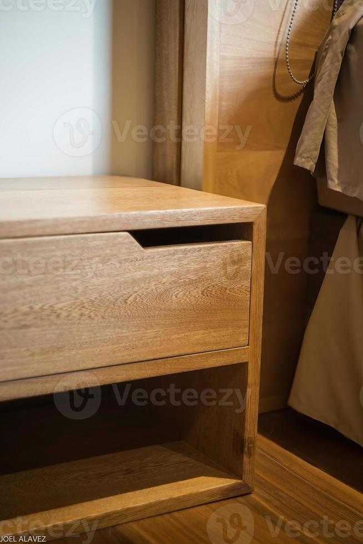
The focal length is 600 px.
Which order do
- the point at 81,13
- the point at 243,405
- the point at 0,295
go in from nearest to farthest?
the point at 0,295 < the point at 243,405 < the point at 81,13

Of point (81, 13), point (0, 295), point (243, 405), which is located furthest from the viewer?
point (81, 13)

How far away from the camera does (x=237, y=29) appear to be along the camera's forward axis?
1076 mm

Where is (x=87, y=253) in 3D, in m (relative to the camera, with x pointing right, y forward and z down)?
(-0.12, 0.78, -0.02)

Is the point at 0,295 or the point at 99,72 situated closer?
the point at 0,295

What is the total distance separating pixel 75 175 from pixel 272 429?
0.65m

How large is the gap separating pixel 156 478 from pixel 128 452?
104mm

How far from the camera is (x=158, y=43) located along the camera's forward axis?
1208mm

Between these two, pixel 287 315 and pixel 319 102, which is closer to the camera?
pixel 319 102

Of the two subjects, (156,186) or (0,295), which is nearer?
(0,295)

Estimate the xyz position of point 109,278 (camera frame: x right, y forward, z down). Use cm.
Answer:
(-10, 80, 1)

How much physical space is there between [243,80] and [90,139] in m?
0.33

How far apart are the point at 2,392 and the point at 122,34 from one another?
30.2 inches

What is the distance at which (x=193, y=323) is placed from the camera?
0.87m

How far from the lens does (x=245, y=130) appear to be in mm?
1125

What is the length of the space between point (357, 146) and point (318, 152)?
0.07m

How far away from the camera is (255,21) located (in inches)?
42.8

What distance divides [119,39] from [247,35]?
270mm

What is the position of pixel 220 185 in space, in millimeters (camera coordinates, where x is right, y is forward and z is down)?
(74, 1125, -162)

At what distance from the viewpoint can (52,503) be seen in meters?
0.92

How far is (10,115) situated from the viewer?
1.14 meters

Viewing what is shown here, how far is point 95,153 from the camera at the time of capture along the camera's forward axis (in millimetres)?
1227

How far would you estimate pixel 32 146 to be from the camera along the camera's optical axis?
1170mm
